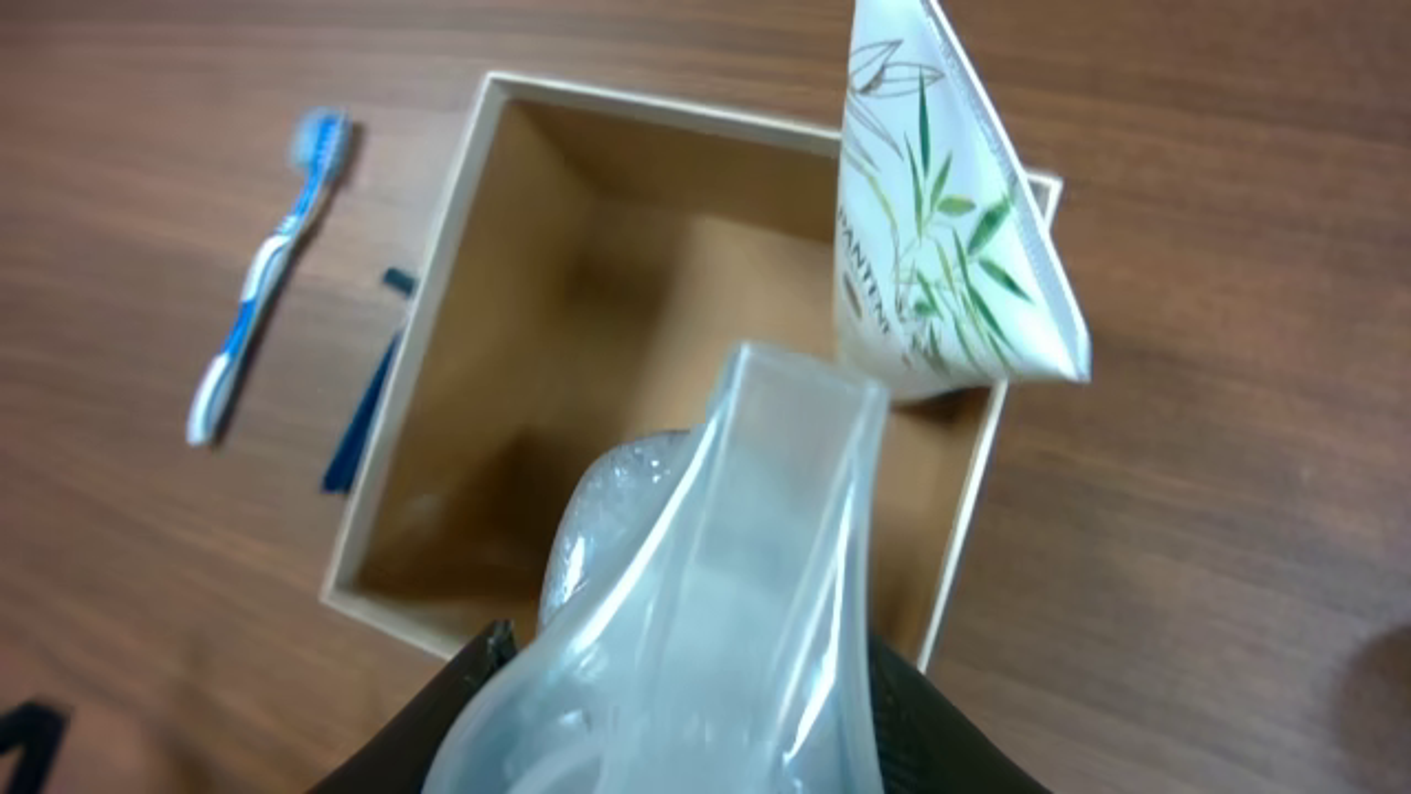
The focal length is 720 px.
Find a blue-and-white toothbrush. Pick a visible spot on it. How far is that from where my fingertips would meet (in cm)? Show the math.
Where the fingertips would meet: pixel (697, 657), depth ≈ 9.5 cm
Blue-and-white toothbrush: pixel (320, 135), depth ≈ 36.7 cm
Ahead = object depth - fingertip depth = 36.7 - 9.5 = 27.2 cm
Right of the fingertips ≈ -19.5 cm
Down from the fingertips ≈ -16.8 cm
Total distance = √(ahead² + right² + down²) = √(27.2² + (-19.5)² + (-16.8)²) = 37.4 cm
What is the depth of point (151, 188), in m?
0.404
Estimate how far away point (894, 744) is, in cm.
7.0
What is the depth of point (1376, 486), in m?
0.255
